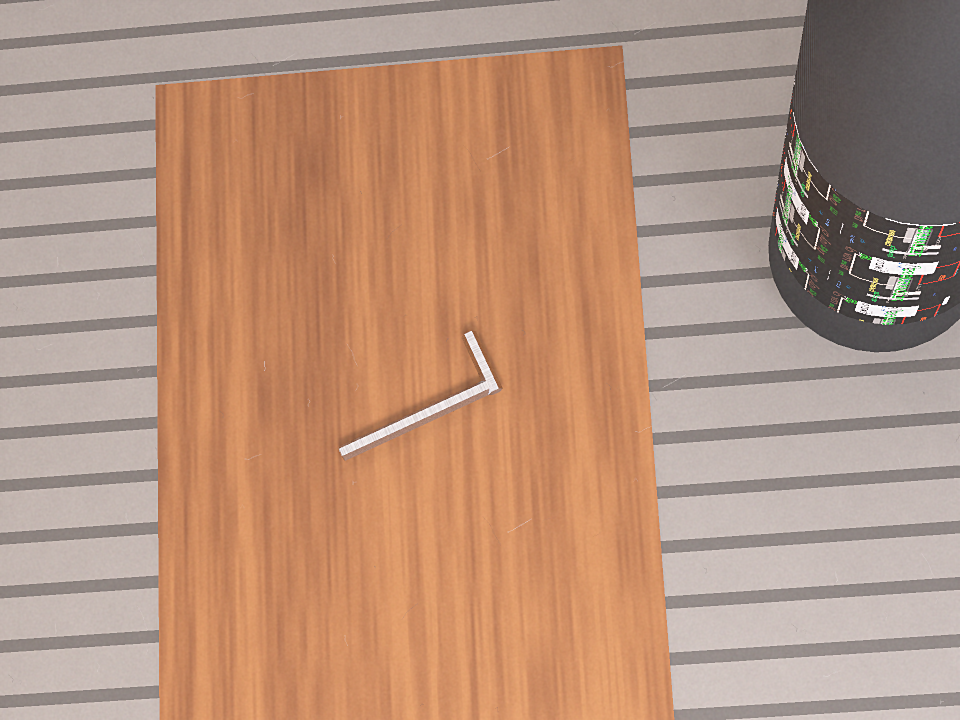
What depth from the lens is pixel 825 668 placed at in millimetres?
749

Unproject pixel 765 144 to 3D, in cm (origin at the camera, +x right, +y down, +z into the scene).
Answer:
(11.9, -9.0, 80.8)

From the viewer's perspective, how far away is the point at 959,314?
76.9 cm

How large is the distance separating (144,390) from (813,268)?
0.280 metres

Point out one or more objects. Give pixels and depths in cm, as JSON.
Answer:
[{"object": "hex key", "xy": [436, 408], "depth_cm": 78.4}]

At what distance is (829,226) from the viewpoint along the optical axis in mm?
670

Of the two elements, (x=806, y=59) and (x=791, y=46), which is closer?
(x=806, y=59)

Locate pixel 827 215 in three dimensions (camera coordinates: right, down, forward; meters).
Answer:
(0.119, -0.049, 0.663)

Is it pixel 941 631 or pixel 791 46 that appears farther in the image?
pixel 791 46

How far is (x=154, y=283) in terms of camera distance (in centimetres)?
81.6

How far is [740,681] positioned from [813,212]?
0.193 metres

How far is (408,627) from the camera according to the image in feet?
2.518

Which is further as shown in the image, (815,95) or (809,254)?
(809,254)

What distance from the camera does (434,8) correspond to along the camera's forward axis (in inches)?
33.01

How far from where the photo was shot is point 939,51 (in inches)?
21.19

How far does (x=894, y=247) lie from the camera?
657 mm

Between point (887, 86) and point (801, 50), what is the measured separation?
0.060m

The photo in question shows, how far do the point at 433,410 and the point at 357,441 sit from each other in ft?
0.109
